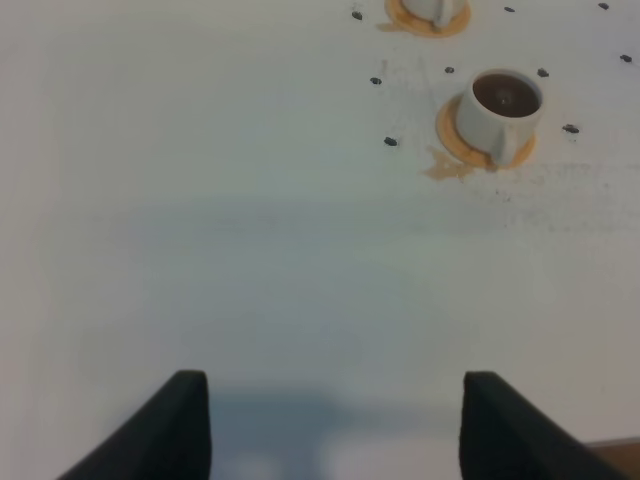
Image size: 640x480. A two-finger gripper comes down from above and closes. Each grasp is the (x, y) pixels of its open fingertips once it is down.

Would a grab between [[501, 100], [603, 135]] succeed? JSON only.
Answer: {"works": false, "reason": "finger_hits_object"}

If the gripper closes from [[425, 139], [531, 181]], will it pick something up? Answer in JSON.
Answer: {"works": false, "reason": "slips"}

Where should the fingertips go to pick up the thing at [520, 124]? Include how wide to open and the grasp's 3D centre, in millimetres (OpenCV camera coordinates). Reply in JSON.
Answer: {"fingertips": [[444, 102], [545, 140]], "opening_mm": 77, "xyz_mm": [124, -90, 447]}

